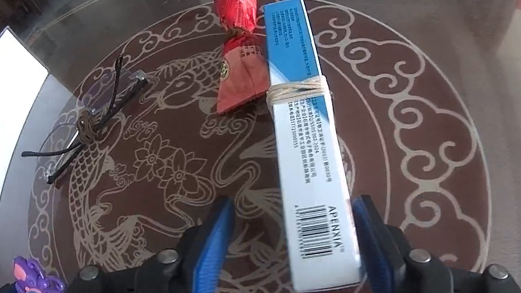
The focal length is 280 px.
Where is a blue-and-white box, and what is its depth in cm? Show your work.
Pixel: (309, 138)
Edges: (276, 149), (337, 140)
Apparent size = √((337 - 276)² + (149 - 140)²) = 62 px
Real size ≈ 2.2 cm
Depth = focal length × real size / apparent size = 280 × 2.2 / 62 = 9.9 cm
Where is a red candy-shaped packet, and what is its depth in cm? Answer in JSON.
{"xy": [241, 61], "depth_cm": 15.2}
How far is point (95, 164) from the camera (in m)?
0.174
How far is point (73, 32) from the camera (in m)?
0.321
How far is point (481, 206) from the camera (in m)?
0.111
